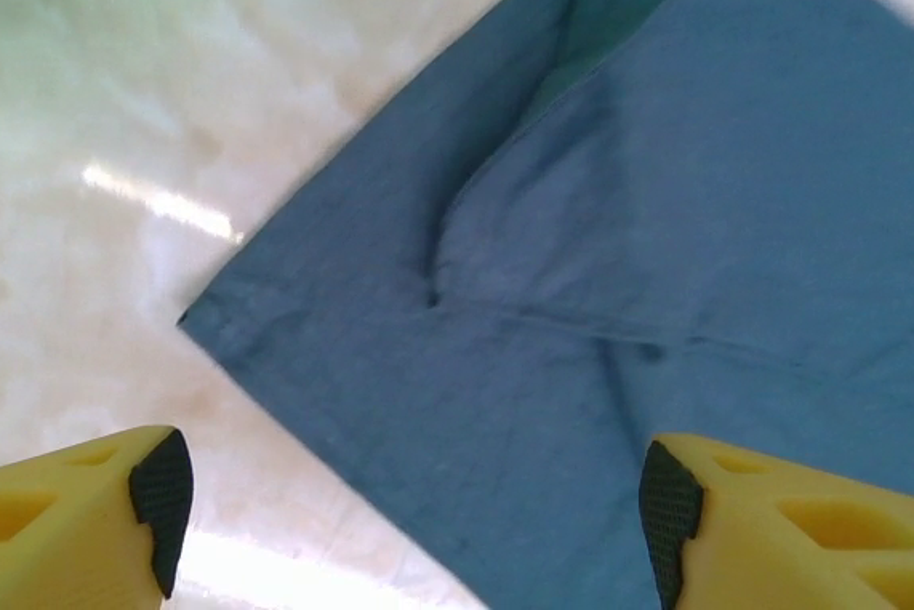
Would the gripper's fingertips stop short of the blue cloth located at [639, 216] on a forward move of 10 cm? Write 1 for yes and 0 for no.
1
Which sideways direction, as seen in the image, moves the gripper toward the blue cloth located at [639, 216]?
Right.
